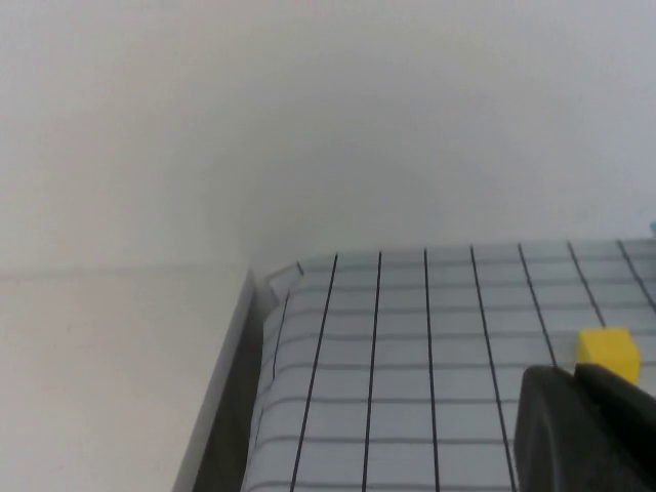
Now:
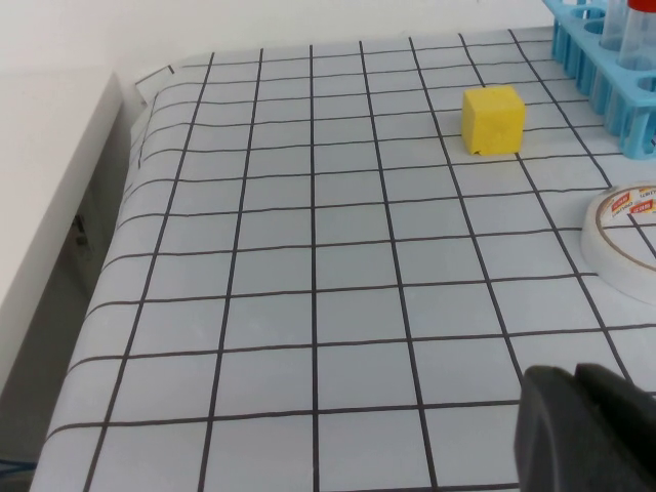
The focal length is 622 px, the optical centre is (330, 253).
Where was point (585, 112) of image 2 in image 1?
out of view
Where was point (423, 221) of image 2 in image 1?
hidden
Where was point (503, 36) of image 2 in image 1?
[612, 249]
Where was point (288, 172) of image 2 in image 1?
[408, 399]
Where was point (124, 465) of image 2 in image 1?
out of view
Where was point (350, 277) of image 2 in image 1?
out of view
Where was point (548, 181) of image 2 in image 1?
out of view
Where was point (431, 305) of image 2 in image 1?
out of view
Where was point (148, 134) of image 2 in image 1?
[280, 342]
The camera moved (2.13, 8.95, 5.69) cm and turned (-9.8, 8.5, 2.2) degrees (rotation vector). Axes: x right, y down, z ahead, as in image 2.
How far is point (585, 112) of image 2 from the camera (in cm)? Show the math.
Match in image 1: out of view, so can't triangulate
Depth by eye ≈ 51.4 cm
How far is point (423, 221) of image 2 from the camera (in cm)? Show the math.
Match in image 1: hidden, so can't triangulate
Depth by eye ≈ 41.1 cm
